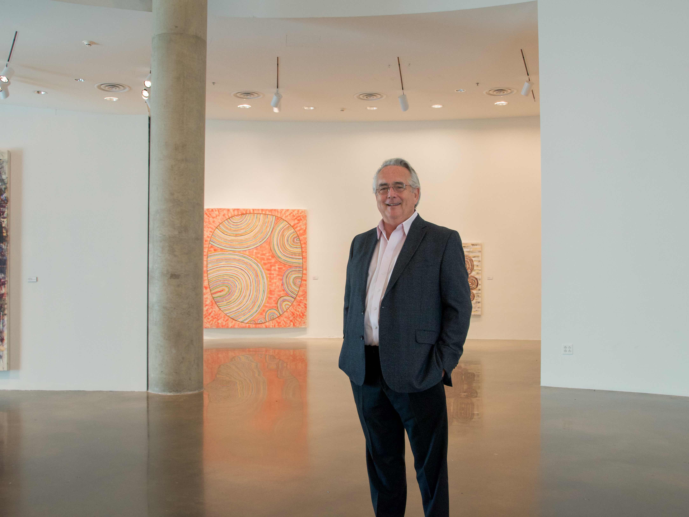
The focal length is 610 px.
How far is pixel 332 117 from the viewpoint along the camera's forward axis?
39.7 feet

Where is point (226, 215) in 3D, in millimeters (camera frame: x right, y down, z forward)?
(-2352, -859, 12246)

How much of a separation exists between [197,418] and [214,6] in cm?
503

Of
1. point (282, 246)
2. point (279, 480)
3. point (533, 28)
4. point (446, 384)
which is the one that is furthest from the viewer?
point (282, 246)

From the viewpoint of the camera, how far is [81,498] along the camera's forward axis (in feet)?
11.5

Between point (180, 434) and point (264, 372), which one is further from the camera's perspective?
point (264, 372)

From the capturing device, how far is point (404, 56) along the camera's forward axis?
8806mm

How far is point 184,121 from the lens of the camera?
6647 millimetres

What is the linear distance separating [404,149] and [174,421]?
8273mm

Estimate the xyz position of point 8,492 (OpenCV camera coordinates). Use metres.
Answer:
(-1.97, 1.37, 3.60)

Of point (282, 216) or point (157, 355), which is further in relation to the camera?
point (282, 216)

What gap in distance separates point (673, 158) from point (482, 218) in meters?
5.43

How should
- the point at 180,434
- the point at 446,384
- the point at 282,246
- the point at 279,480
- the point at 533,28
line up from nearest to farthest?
the point at 446,384
the point at 279,480
the point at 180,434
the point at 533,28
the point at 282,246

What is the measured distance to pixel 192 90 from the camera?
6.69m

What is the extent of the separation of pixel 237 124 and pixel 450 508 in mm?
10259

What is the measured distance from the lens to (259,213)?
12264mm

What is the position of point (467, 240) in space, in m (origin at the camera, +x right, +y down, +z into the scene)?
(2.41, -0.36, 12.01)

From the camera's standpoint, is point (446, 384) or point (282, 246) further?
point (282, 246)

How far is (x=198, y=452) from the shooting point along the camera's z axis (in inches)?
175

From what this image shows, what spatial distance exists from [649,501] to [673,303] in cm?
371

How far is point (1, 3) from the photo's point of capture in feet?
23.7

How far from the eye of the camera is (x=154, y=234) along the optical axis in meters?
6.61

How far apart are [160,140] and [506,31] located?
4.64 meters
